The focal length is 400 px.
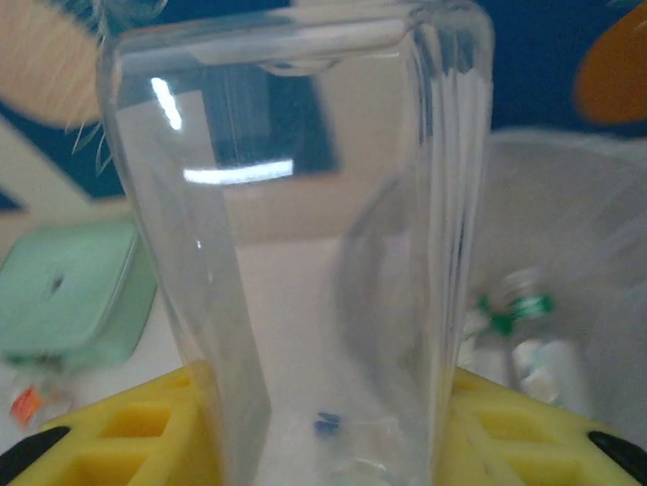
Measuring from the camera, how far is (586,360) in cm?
38.0

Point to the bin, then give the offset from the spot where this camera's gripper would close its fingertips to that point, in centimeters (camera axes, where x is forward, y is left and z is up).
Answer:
[596,253], offset (24.7, -23.7, 2.4)

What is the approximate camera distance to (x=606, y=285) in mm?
345

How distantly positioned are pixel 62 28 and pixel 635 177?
1.745ft

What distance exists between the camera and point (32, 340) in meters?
0.565

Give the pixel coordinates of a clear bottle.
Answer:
(303,203)

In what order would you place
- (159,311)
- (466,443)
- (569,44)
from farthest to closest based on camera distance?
(159,311) → (569,44) → (466,443)

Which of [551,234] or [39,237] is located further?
[39,237]

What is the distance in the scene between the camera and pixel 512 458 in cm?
5.4

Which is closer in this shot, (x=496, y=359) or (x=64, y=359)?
(x=496, y=359)

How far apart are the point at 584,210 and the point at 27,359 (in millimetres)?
725

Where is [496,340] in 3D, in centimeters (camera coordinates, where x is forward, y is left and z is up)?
(43.6, -19.4, -10.8)

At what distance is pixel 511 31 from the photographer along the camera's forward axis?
14.70 inches

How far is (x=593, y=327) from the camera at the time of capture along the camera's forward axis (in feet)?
1.210

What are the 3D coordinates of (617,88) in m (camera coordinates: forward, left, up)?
(0.417, -0.313, 0.163)

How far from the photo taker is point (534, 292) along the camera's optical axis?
416 mm

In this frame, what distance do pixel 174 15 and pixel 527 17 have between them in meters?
0.334

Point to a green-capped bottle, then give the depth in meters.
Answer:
[517,304], 0.425 meters

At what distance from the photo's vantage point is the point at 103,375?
0.610 meters

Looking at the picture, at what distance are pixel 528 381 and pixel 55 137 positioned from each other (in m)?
0.640
